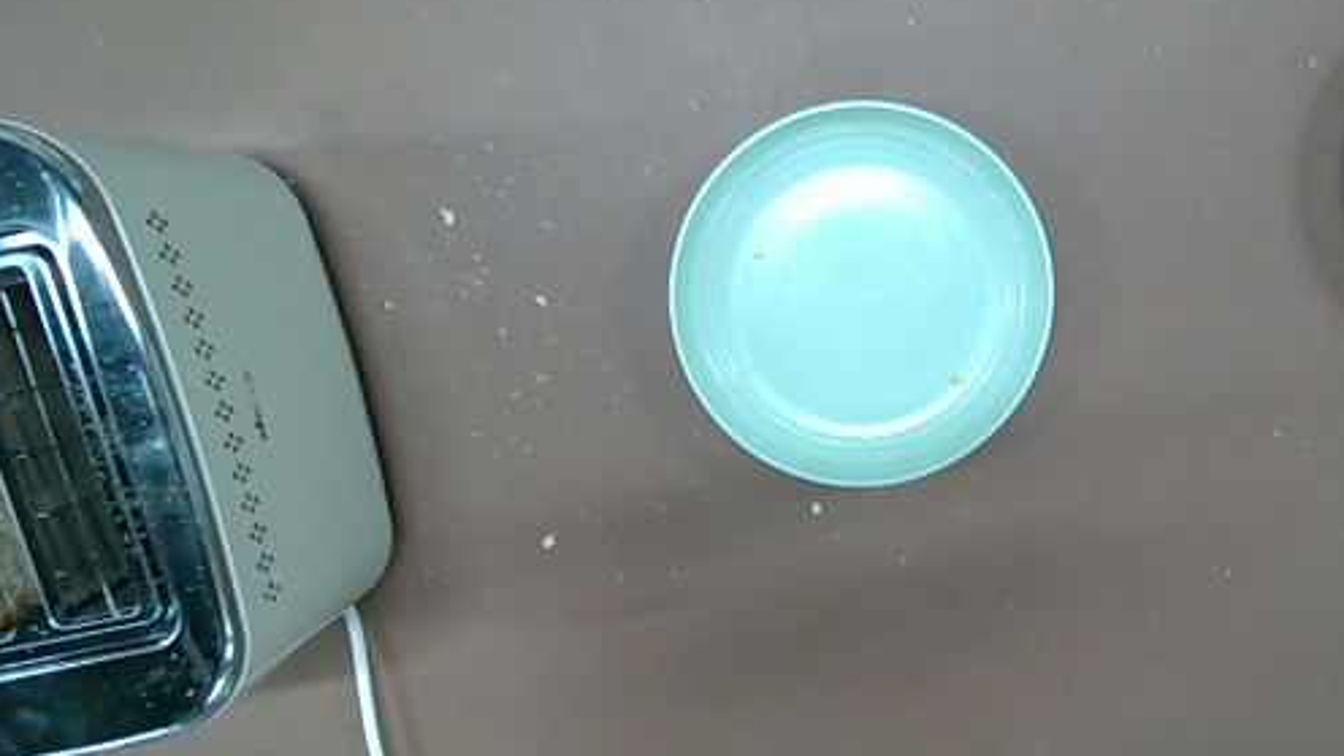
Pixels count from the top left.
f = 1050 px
Q1. Measured horizontally, which side edge of the photo is a longer distance from the toaster: right or left?
A1. right

Q2. If the two vertical halves of the frame changed places, would the toaster be found to the right of the centre line?
A2. yes

